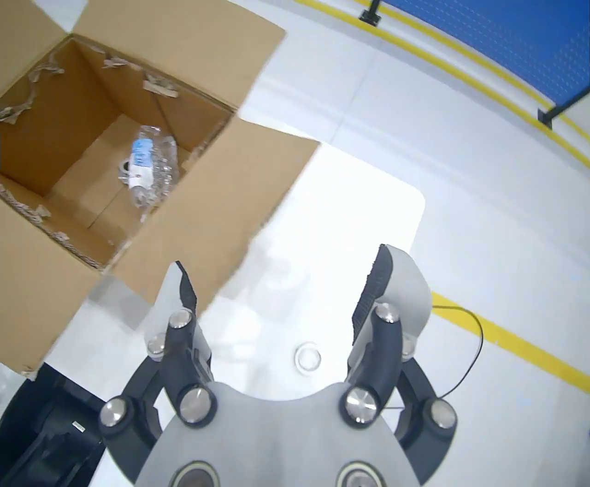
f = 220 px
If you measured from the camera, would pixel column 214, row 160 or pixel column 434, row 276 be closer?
pixel column 214, row 160

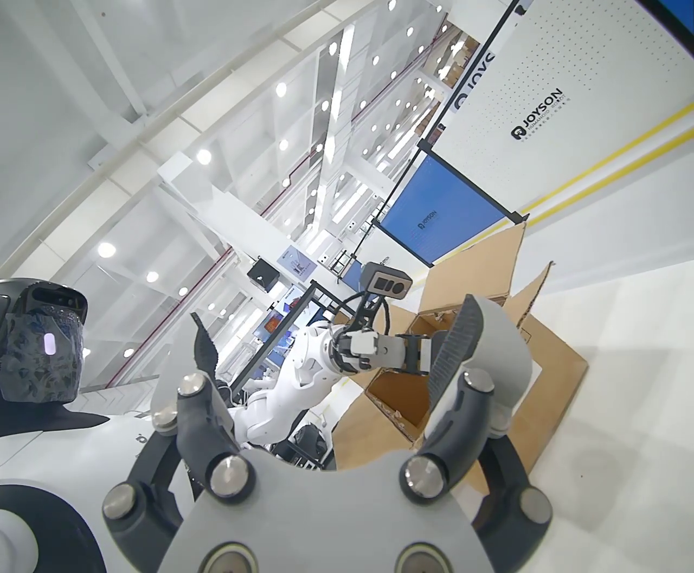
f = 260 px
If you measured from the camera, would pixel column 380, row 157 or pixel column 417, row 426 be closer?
pixel column 417, row 426

